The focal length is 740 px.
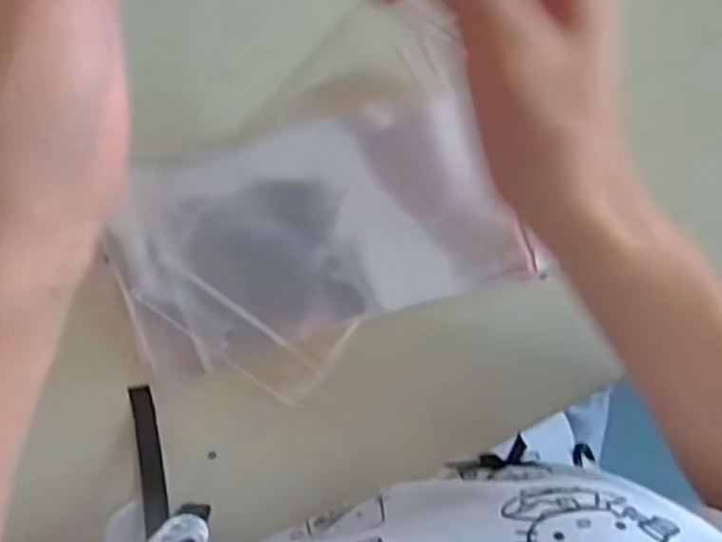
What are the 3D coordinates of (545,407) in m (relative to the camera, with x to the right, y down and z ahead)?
(0.087, 0.065, 0.349)

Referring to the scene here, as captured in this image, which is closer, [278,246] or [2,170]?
[2,170]

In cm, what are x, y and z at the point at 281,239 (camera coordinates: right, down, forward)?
(-3.8, -1.5, 35.4)

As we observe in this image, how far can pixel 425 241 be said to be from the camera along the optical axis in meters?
0.360

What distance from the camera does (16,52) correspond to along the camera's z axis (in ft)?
0.512

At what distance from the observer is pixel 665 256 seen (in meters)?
0.254

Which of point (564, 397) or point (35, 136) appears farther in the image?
point (564, 397)

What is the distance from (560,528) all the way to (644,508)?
31 millimetres

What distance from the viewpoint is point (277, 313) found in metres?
0.353

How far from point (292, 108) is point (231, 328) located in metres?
0.108

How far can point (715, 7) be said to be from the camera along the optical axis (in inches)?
14.64

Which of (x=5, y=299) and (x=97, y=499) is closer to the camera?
(x=5, y=299)

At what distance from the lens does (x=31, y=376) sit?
224mm

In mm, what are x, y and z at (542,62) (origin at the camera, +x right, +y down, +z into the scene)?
(53, -61, 217)

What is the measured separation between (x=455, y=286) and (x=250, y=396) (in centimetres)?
11.2

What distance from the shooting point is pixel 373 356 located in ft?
1.176

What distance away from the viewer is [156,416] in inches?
13.51

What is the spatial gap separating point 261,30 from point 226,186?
0.238 ft

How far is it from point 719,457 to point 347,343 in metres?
0.167

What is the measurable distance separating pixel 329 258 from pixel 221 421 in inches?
3.63

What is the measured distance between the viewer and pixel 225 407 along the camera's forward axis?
346 mm
